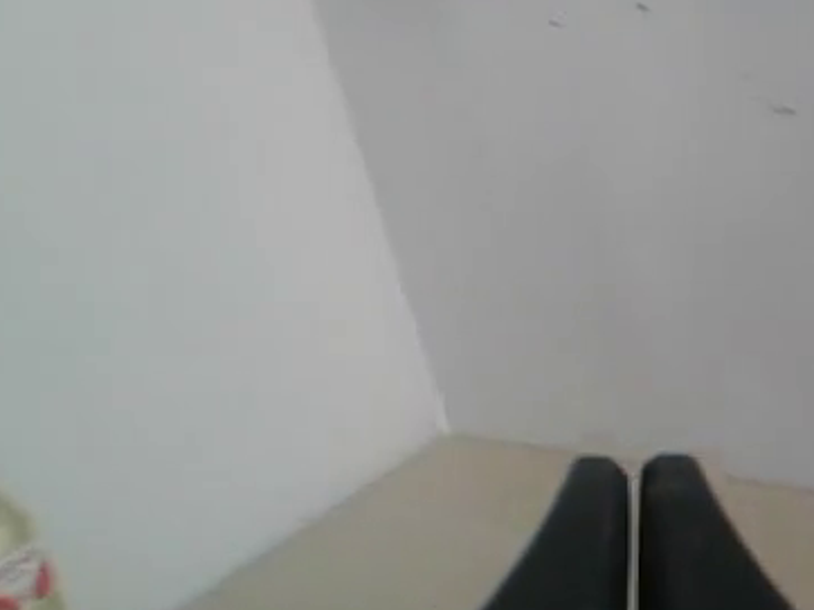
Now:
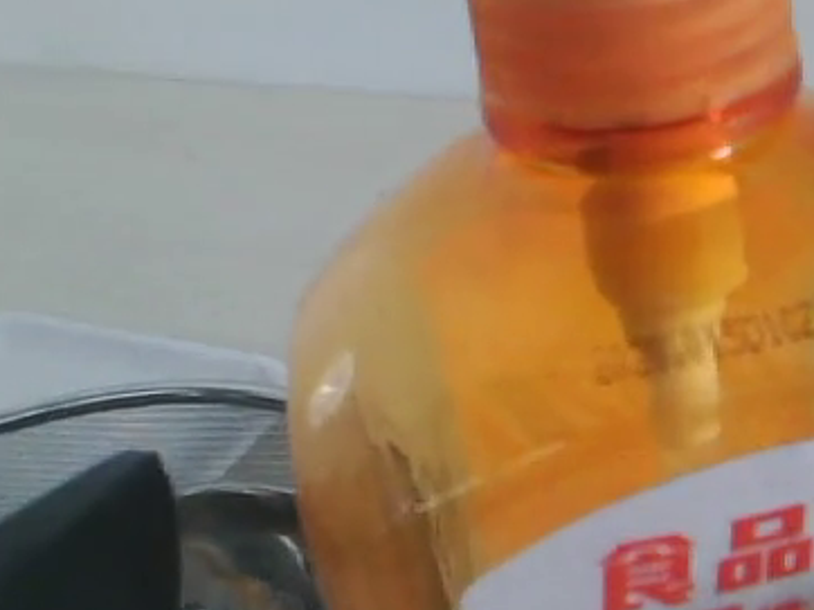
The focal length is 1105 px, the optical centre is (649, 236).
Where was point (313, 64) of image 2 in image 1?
[777, 465]
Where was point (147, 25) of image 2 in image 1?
[645, 426]
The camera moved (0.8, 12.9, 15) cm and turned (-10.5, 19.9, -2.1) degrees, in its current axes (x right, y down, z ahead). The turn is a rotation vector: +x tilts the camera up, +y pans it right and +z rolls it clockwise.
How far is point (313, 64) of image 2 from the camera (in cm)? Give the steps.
Match in image 1: (777, 465)
Lens distortion: small
Without the rotation = (777, 465) rotated by (10.5, -19.9, 2.1) degrees = (383, 257)
Disparity in y = 257 - 64 = 193 px
Pixels from centre = 257 - 236 = 21 px
Depth = (focal length * move down - pixels from centre * move ahead) / disparity = (1105 * 12.9 - 21 * 15) / 193 = (14254.5 - 315) / 193 = 13939.5 / 193 = 72.2 cm
